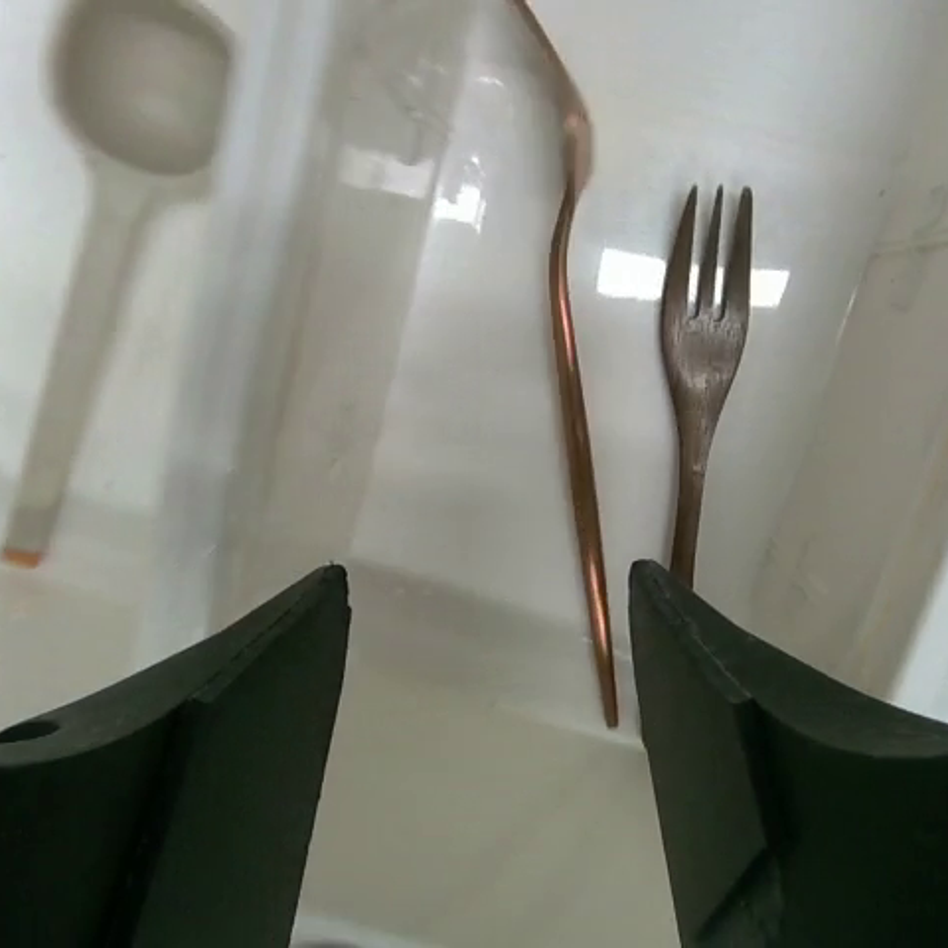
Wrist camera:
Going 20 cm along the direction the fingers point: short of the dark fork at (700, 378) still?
no
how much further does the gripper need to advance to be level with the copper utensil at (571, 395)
8 cm
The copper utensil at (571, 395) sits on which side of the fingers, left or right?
right
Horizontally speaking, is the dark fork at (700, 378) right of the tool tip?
yes
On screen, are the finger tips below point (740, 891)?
no
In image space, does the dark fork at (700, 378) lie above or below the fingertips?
above
